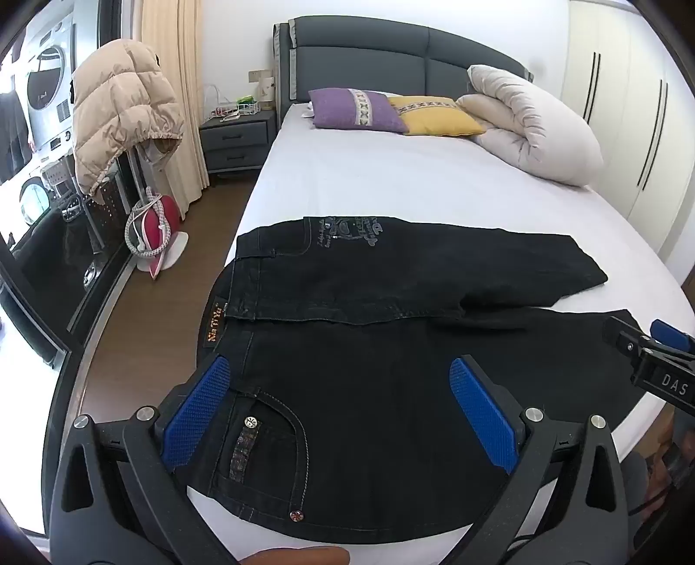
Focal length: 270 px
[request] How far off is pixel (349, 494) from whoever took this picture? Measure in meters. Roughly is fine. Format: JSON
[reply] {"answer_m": 0.15}
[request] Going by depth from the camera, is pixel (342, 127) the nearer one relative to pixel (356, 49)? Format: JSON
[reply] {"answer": true}
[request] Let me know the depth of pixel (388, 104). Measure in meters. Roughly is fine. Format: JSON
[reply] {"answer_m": 1.05}
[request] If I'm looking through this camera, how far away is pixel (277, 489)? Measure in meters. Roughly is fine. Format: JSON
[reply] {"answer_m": 0.15}
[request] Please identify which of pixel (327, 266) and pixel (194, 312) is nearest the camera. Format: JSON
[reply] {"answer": "pixel (327, 266)"}
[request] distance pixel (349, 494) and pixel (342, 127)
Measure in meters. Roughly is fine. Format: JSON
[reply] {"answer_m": 1.13}
